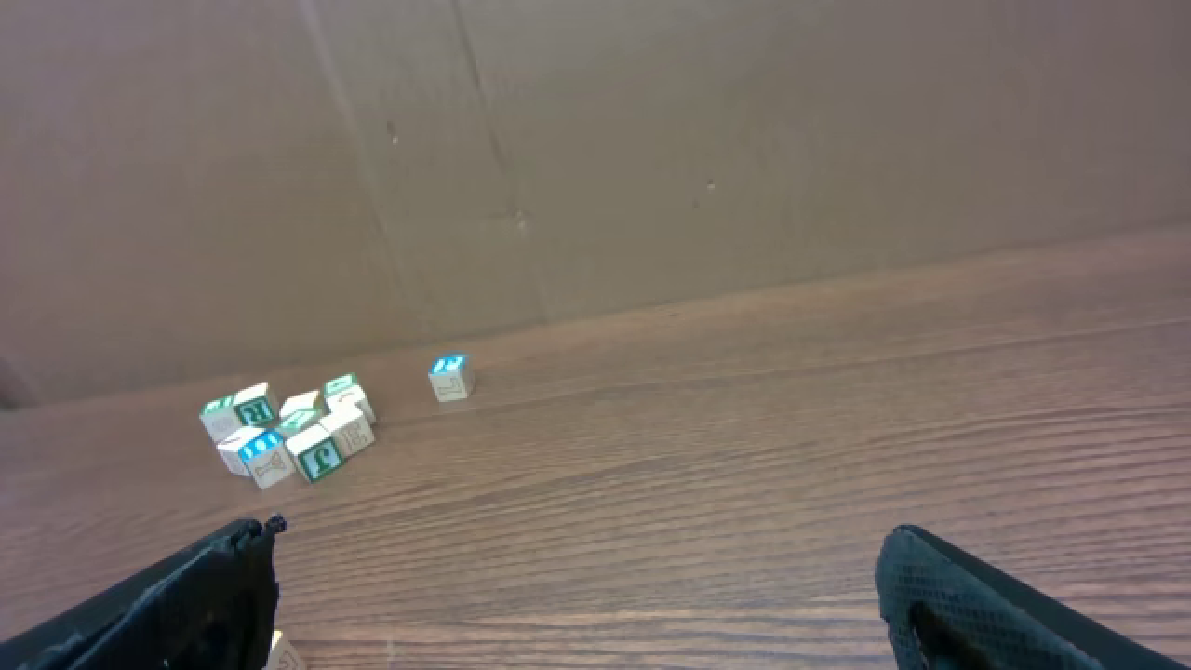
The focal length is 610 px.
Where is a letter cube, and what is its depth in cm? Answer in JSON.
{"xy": [453, 378], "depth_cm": 53.8}
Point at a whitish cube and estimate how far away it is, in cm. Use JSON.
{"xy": [345, 421], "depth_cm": 49.4}
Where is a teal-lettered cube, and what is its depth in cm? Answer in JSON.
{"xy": [254, 402], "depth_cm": 58.2}
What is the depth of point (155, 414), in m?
0.683
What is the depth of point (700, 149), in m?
0.561
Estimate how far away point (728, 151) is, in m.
0.558
